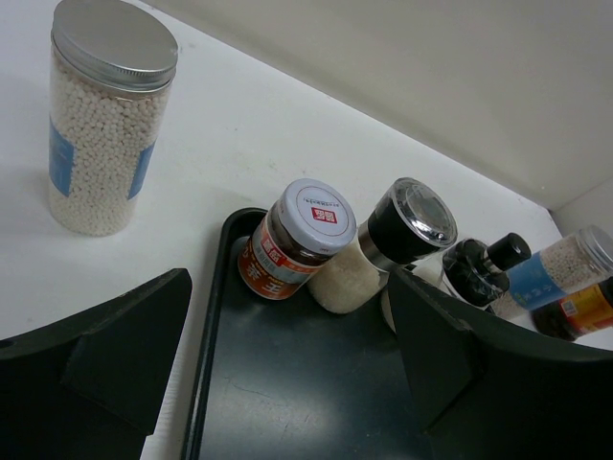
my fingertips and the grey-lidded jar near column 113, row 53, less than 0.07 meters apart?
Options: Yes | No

No

